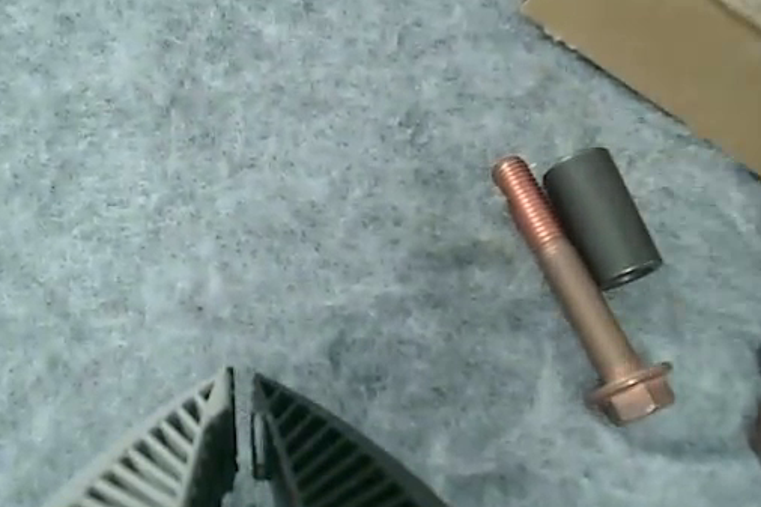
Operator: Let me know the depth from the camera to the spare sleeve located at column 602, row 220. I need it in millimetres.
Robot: It's about 173 mm away.
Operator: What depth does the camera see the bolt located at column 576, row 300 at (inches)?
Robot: About 6.7 in from the camera.
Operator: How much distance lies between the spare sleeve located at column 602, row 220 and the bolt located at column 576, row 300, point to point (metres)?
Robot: About 0.022 m.
